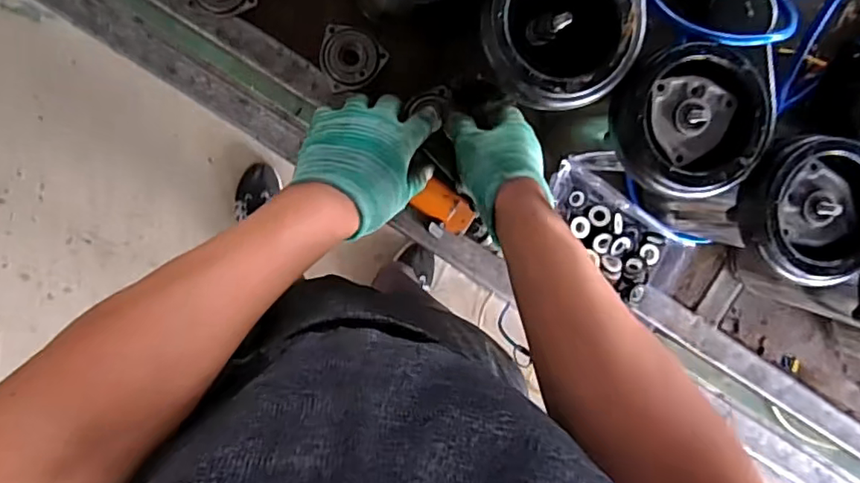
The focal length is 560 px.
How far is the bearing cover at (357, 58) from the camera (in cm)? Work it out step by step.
Edge pixels: (318, 58), (388, 58)
Physical size ≈ 7.0 cm
Apparent size = 388 - 318 = 70 px
Distance = focal length · physical size / apparent size = 560 · 7.0 / 70 = 56.0 cm
